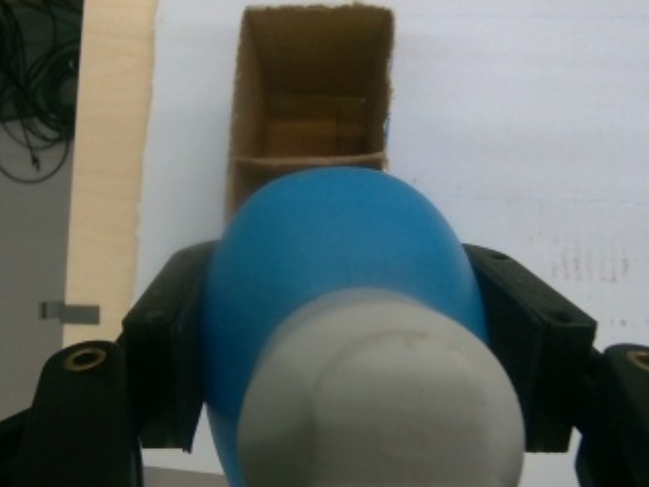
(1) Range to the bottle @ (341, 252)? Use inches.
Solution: 3.2 inches
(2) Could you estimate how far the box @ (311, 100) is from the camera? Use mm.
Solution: 411 millimetres
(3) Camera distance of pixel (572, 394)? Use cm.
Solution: 7.9 centimetres
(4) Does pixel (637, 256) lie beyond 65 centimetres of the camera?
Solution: no
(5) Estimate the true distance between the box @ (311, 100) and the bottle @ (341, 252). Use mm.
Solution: 358 millimetres
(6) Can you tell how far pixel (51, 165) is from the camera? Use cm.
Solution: 113.3 centimetres
